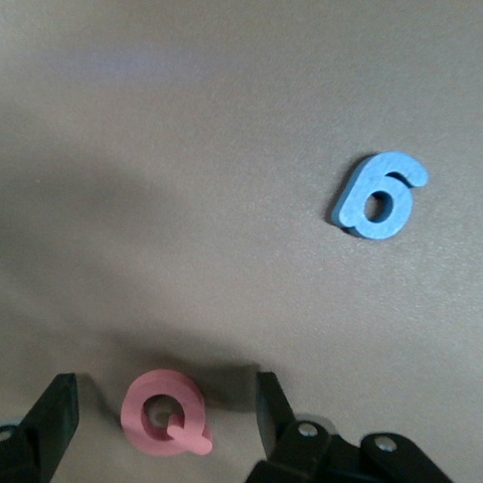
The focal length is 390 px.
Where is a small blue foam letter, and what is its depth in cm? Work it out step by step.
Pixel: (385, 175)
Edges: (359, 235), (403, 153)
Size in the image = sqrt((403 - 359)^2 + (235 - 153)^2) = 93 px
Actual size ≈ 3.4 cm
Depth = focal length * actual size / size in the image = 390 * 3.4 / 93 = 14.3 cm
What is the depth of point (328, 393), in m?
0.156
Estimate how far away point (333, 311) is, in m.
0.154
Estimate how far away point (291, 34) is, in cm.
14.6
